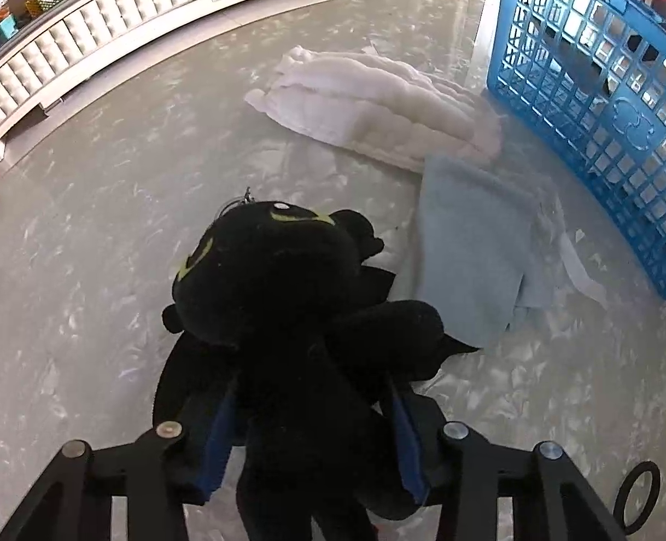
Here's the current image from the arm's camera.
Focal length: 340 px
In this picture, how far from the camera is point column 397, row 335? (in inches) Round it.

4 inches or so.

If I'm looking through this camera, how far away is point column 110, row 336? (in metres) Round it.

Roughly 0.14 metres.

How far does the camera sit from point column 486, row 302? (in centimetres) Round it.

Maybe 13 centimetres.

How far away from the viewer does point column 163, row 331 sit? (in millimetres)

Approximately 140 millimetres.

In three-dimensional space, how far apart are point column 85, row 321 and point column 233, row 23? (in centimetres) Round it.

Estimated: 133 centimetres.

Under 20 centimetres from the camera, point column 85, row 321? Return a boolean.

True

